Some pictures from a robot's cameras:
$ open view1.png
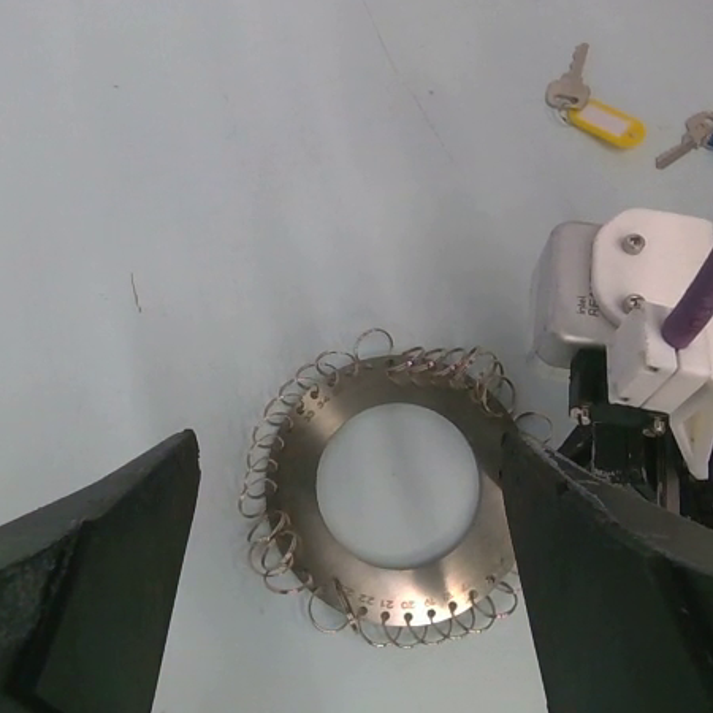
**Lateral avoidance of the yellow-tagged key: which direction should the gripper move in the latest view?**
left

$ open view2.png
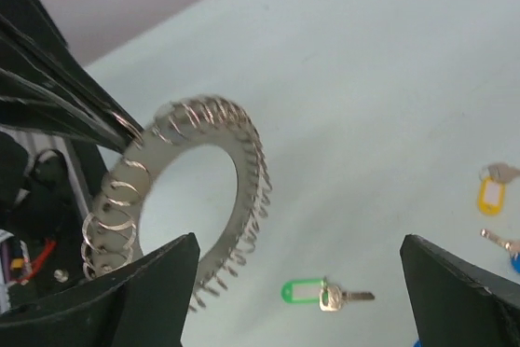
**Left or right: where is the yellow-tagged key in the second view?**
right

